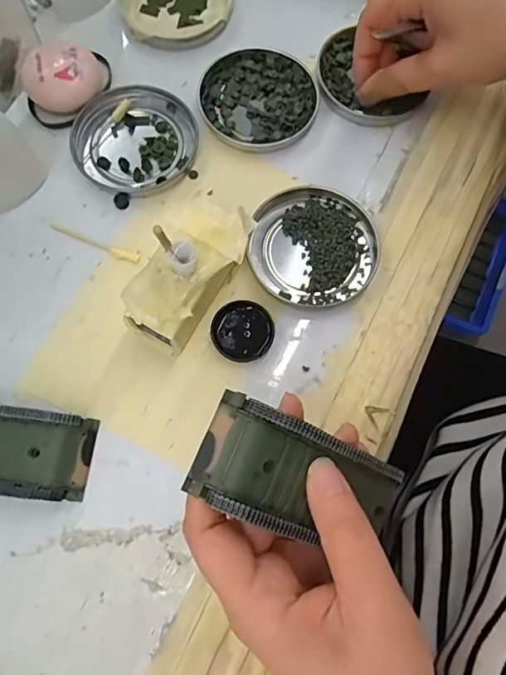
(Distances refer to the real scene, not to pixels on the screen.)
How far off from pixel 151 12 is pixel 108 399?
0.927 feet

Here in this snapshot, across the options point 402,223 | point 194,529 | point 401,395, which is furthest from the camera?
point 402,223

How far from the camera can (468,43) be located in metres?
0.26

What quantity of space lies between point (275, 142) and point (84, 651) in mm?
306

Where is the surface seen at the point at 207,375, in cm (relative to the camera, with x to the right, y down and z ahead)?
(-2.6, 2.2, 26.7)

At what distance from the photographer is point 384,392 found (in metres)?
0.27

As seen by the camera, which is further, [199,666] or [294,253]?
[294,253]

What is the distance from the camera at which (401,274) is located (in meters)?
0.29

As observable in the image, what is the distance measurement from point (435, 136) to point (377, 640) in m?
0.30

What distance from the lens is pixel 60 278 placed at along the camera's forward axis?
28.1 cm

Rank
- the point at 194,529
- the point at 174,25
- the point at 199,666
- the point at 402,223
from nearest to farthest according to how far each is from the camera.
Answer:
1. the point at 194,529
2. the point at 199,666
3. the point at 402,223
4. the point at 174,25

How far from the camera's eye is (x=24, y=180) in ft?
0.93

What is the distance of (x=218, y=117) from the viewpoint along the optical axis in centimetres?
31.3

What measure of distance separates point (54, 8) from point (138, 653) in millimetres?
413

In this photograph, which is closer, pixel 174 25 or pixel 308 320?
pixel 308 320

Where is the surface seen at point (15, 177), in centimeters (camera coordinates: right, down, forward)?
(-14.1, -9.5, 27.6)

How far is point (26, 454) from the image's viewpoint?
0.24 m

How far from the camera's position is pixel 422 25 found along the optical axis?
0.27 metres

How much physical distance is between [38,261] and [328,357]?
0.18 m

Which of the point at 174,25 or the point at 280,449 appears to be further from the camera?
the point at 174,25

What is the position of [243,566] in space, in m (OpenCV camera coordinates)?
(-0.004, 0.087, 0.177)

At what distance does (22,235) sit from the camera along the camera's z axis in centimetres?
28.7

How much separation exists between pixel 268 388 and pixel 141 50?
254mm
